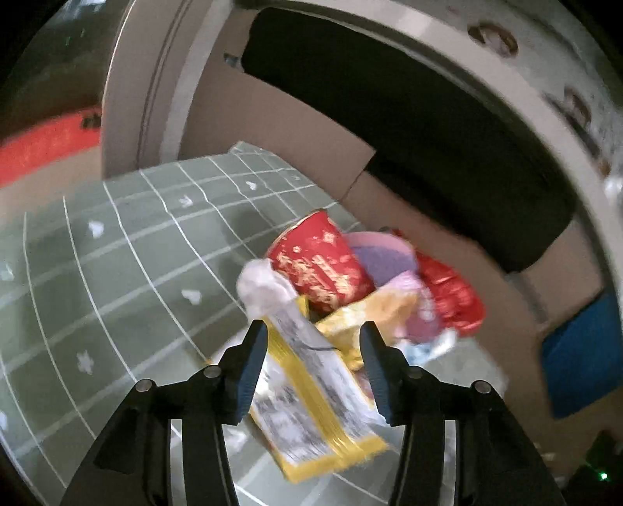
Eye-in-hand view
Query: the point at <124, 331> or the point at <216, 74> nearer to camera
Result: The point at <124, 331>
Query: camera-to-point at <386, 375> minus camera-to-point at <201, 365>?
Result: -2.2 inches
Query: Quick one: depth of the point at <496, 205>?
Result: 9.5 inches
